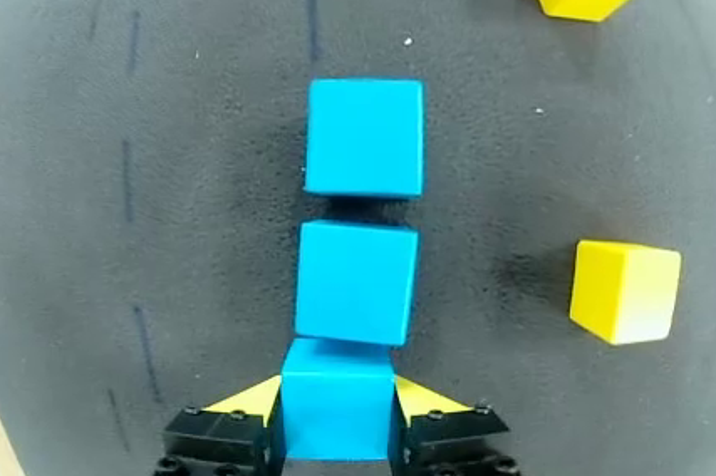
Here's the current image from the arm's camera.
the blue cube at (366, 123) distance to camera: 0.084m.
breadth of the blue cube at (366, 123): 0.029m.
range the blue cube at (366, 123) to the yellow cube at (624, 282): 0.088m.
